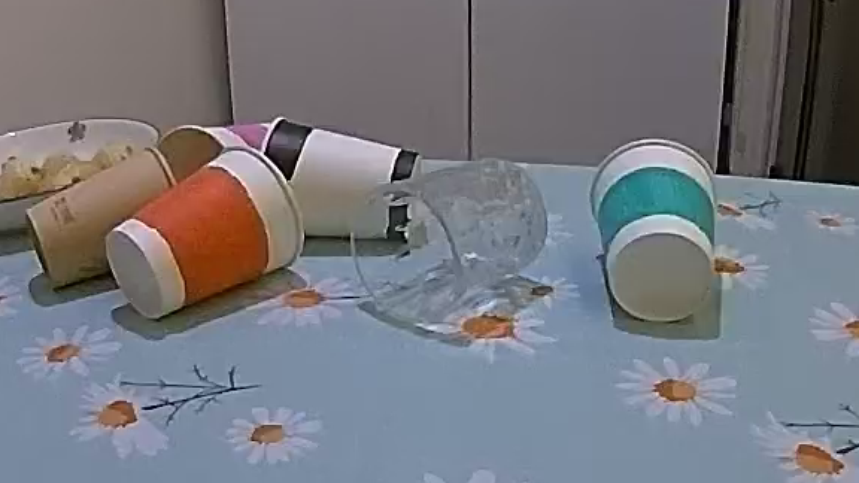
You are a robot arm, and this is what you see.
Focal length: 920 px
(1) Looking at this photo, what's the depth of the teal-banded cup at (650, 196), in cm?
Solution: 46.5 centimetres
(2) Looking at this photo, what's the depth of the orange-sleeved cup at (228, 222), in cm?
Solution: 47.1 centimetres
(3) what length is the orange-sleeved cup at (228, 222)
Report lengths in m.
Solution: 0.107 metres
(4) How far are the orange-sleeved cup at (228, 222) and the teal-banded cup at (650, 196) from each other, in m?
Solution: 0.223 metres
